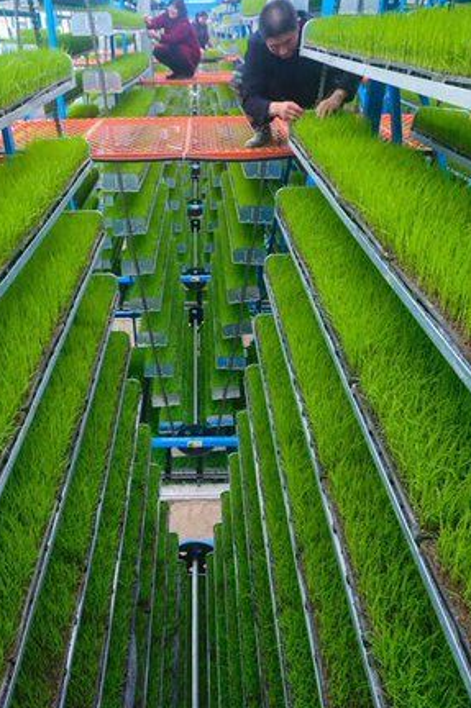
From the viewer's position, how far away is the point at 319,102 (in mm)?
3156

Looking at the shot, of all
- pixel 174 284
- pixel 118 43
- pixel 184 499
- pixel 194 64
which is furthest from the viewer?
pixel 118 43

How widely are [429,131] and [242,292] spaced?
1468 millimetres

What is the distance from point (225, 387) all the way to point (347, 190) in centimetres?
206

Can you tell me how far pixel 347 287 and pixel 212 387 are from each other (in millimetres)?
2071

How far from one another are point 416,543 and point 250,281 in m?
2.86

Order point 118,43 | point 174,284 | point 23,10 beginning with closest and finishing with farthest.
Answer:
point 174,284, point 23,10, point 118,43

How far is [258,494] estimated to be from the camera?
2425 mm

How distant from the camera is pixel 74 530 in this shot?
64.0 inches

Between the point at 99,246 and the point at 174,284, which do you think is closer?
the point at 99,246

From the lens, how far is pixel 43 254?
239 centimetres

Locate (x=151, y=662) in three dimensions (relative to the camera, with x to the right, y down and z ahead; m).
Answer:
(-0.34, 1.27, 2.12)

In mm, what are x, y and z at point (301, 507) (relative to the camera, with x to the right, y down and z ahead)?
(204, 486, 1717)

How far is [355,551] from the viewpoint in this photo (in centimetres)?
121

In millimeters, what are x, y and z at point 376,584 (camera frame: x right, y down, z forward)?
(290, 478, 1124)

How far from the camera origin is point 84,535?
5.33ft

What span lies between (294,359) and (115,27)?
576cm

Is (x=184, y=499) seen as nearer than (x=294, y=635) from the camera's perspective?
No

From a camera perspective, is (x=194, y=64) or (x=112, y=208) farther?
(x=194, y=64)

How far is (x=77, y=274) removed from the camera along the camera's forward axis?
2226mm

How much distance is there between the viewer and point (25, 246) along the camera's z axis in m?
1.74

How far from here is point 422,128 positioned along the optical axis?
8.43ft

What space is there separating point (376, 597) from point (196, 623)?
75.3 inches
